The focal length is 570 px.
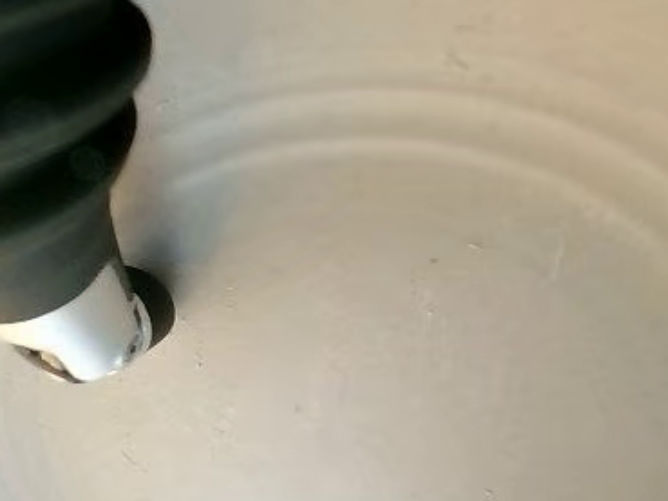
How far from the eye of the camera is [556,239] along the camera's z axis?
0.123m

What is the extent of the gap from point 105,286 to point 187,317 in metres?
0.041

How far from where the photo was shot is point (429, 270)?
0.407 ft

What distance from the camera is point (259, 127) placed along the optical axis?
0.368ft

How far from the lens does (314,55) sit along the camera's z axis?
0.103m

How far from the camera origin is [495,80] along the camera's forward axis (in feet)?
0.349

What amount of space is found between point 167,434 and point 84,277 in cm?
6.8

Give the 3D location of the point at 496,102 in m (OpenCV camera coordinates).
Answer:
(0.027, -0.025, 0.110)

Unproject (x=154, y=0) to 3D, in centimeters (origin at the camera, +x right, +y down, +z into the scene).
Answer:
(-2.9, -4.1, 9.4)

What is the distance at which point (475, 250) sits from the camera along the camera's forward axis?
4.86 inches

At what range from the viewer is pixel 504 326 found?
12.8cm

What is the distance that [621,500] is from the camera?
0.139 m

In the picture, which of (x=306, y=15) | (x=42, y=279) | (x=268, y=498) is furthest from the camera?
(x=268, y=498)

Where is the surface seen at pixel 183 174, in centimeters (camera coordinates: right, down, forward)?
(-3.0, -1.6, 11.5)

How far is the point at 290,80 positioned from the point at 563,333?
0.076 metres

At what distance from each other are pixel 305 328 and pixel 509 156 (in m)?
0.051

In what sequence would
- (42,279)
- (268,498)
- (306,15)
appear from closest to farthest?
(42,279) < (306,15) < (268,498)

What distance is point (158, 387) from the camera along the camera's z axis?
12.9 centimetres

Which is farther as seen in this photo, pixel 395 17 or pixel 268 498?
pixel 268 498

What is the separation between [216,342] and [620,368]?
8.4 centimetres

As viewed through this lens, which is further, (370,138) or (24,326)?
(370,138)

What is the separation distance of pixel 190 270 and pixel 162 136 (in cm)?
2.9
